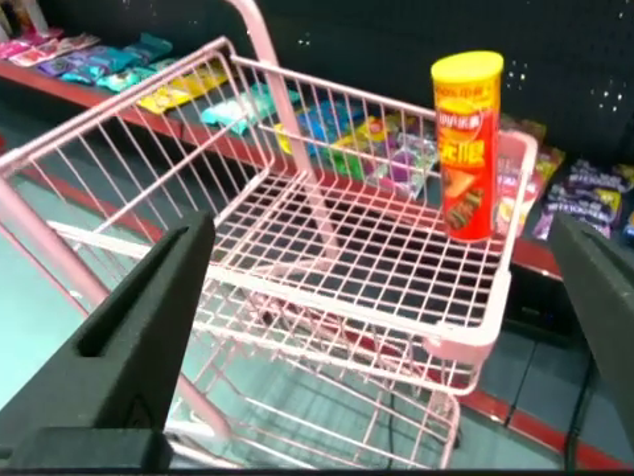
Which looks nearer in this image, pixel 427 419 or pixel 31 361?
pixel 427 419

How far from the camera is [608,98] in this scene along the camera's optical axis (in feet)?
2.372

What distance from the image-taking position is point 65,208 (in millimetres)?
1658

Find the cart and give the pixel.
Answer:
(366,91)

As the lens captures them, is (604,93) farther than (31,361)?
No

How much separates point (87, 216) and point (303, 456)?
3.893 ft

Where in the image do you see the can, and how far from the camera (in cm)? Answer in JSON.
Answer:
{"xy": [470, 146], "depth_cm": 44.2}

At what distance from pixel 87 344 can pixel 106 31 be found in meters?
1.609

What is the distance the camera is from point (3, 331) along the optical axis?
1.336 m

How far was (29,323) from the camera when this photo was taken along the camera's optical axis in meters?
1.349

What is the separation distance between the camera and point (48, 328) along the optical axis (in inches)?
52.44

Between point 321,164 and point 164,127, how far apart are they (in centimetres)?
44.3

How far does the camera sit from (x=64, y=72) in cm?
126.5

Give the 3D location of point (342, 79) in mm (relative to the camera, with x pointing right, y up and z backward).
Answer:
(61, 368, -1011)

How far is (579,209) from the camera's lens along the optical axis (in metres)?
0.667

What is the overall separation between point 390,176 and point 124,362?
0.717 m

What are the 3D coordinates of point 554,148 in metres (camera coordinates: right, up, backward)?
(0.456, 0.171, -0.797)

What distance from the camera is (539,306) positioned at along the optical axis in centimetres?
98.1

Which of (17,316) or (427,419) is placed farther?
(17,316)
